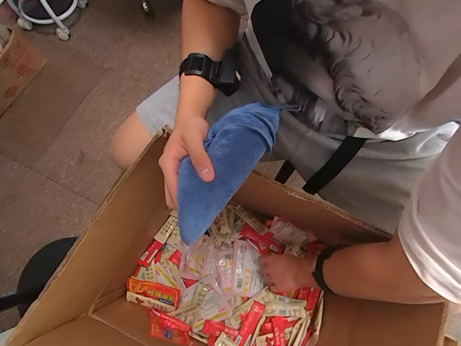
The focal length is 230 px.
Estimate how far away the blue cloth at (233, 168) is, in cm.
29.9
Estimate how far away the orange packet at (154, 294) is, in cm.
60.2
